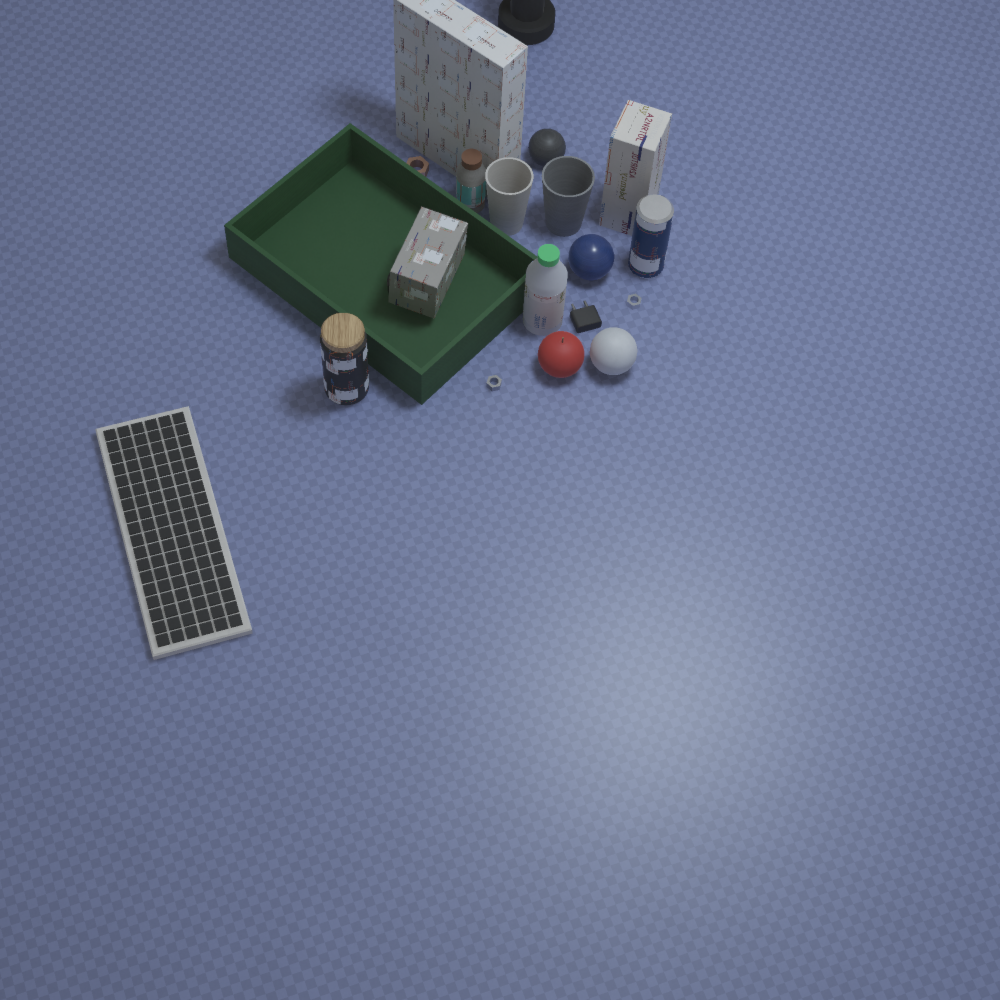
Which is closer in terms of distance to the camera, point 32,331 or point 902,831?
point 902,831

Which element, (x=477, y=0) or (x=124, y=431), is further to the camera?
(x=477, y=0)

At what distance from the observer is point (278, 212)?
2691 mm

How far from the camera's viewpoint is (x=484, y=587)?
2.417 metres

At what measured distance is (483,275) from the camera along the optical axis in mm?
2669

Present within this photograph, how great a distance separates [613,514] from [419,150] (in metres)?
0.685

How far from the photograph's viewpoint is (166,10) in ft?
9.562

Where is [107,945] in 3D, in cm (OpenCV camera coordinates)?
(-46.3, 52.5, 216.2)

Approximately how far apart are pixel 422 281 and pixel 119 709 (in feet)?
2.348

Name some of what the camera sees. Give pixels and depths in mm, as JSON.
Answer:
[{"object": "bottle", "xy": [471, 180], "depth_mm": 2664}, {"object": "jar", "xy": [344, 359], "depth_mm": 2449}]

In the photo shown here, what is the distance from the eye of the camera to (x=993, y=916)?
7.272 ft

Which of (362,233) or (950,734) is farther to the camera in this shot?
(362,233)

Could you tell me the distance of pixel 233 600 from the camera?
2379 mm

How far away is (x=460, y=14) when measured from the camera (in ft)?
8.326

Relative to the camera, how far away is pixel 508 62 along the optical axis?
98.28 inches

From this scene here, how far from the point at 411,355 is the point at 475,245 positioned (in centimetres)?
21.0

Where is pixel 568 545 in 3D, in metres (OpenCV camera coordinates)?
(0.092, 0.061, 2.453)

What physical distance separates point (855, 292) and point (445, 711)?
893 millimetres
